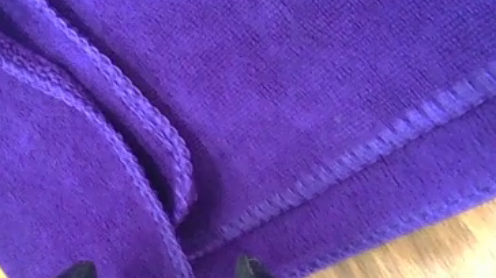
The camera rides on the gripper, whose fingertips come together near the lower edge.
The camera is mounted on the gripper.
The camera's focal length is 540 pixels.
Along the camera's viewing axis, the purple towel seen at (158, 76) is 144 mm out.
